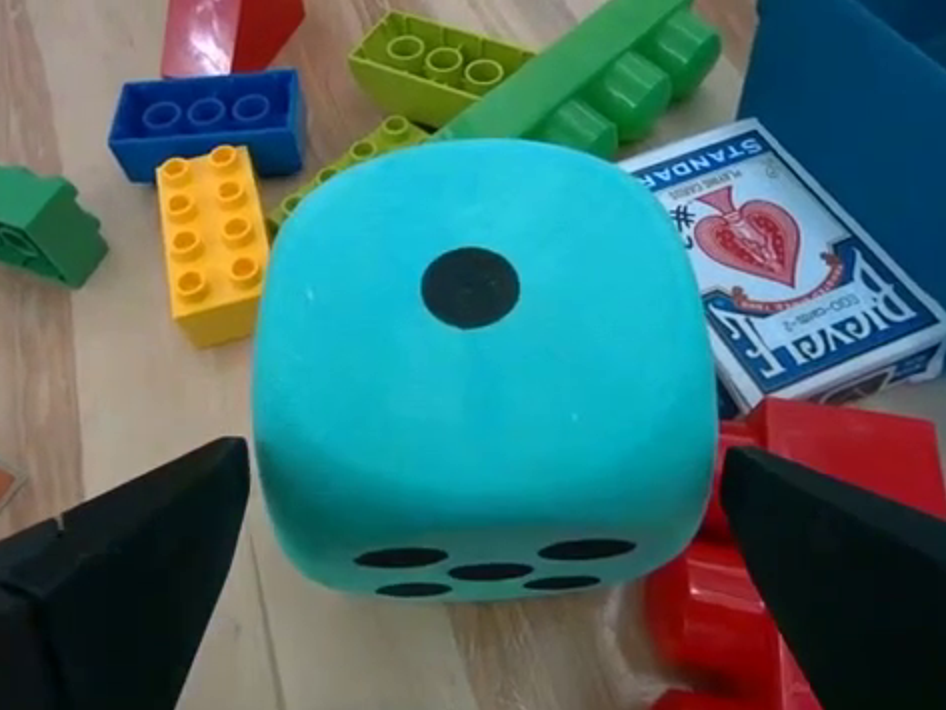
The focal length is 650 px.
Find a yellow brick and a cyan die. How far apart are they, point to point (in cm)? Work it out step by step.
Yellow brick: pixel (209, 235), depth ≈ 20.2 cm
Cyan die: pixel (485, 397), depth ≈ 9.4 cm
Difference in the image plane ≈ 8.7 cm
Depth difference = 20.2 - 9.4 = 10.8 cm
Total distance = √(difference in the image plane² + depth difference²) = √(8.7² + 10.8²) = 13.9 cm
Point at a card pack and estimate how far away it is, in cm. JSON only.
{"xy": [787, 277], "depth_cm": 18.4}
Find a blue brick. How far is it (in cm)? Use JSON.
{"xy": [203, 119], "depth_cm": 23.0}
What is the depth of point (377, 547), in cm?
9.8
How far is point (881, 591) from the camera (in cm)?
7.5
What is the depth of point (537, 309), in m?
0.098
